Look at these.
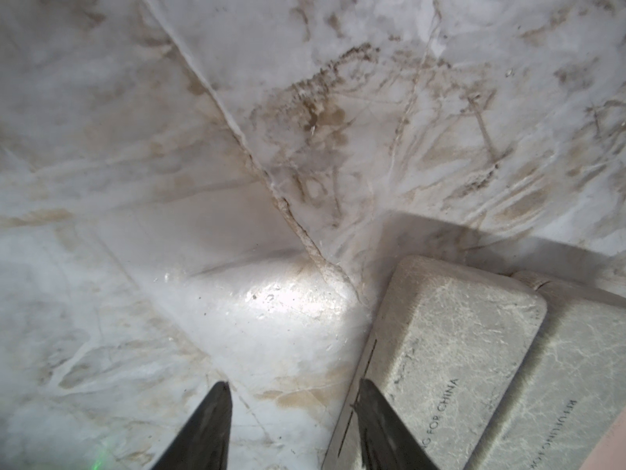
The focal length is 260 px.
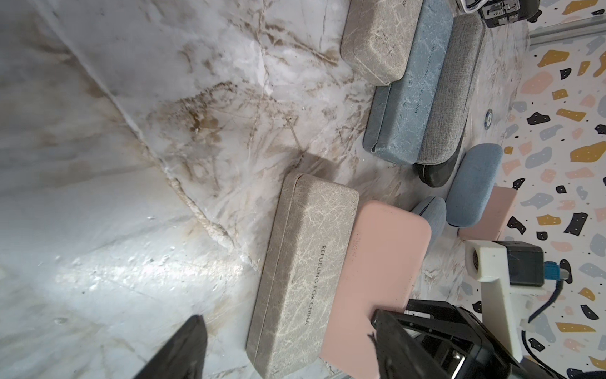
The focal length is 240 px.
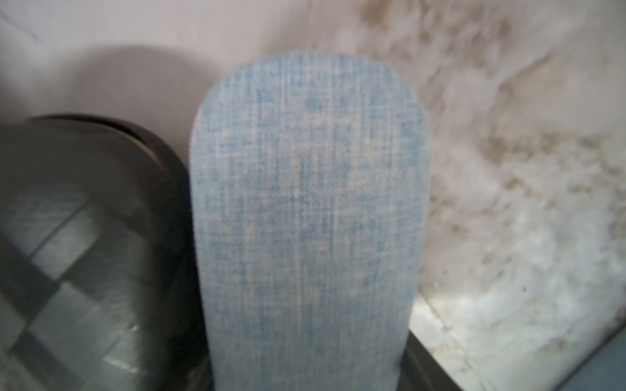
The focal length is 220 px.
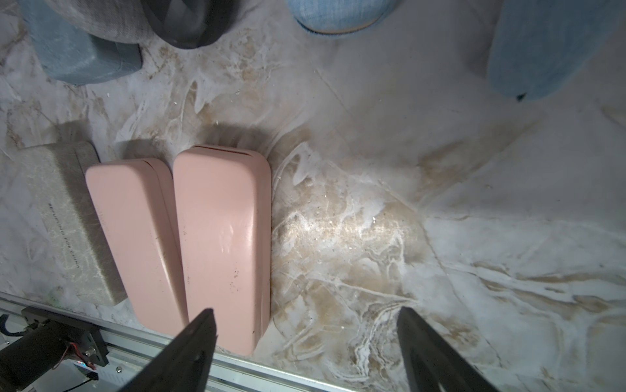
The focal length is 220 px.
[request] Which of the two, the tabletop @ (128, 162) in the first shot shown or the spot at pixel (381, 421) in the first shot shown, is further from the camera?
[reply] tabletop @ (128, 162) in the first shot shown
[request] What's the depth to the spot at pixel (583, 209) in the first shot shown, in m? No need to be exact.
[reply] 0.15
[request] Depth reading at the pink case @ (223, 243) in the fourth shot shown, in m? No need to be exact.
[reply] 0.16
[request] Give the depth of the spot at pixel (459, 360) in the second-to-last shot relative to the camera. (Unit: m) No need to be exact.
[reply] 0.11
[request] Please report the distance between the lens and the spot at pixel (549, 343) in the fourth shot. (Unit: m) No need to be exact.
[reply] 0.14
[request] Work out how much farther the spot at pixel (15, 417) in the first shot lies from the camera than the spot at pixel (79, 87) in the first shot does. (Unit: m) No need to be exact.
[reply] 0.03
